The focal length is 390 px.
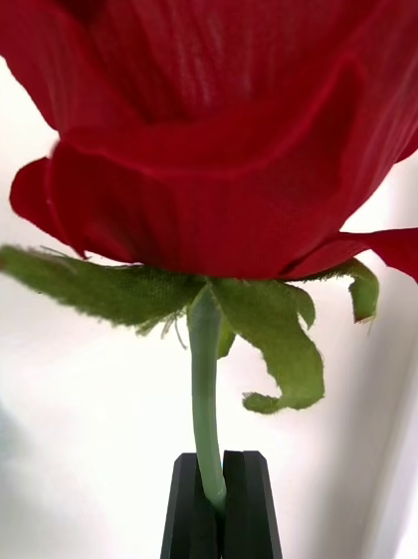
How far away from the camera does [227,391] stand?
0.691ft

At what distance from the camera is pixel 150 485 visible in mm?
215

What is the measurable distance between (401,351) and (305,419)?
0.207ft

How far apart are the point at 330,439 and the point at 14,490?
175 mm

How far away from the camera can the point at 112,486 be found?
21.5cm

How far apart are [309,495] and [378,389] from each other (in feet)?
0.23

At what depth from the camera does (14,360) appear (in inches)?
8.33

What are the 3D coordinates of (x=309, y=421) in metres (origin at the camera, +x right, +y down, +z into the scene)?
(0.054, 0.077, 0.211)

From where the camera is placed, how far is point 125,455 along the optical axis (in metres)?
0.21

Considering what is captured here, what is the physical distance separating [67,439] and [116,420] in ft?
0.10

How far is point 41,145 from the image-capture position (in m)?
0.20

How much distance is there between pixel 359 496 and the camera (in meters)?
0.21

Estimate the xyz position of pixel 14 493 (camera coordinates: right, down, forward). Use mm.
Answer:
(-106, 117, 216)

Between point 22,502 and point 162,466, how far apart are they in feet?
0.26

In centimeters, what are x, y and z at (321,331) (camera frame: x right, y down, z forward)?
(6.0, 2.7, 20.8)

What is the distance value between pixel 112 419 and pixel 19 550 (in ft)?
0.30

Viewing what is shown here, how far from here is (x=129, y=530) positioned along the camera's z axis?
21.6cm

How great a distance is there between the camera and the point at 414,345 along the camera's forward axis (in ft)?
0.68
